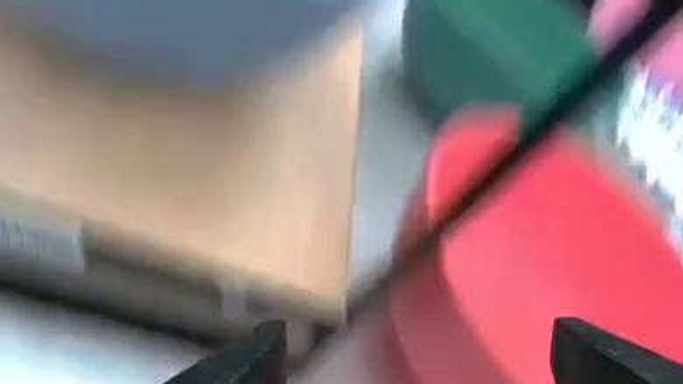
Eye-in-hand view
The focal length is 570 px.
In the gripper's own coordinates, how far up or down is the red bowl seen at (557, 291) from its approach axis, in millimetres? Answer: 58 millimetres down
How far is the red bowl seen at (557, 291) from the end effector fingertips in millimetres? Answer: about 182 millimetres
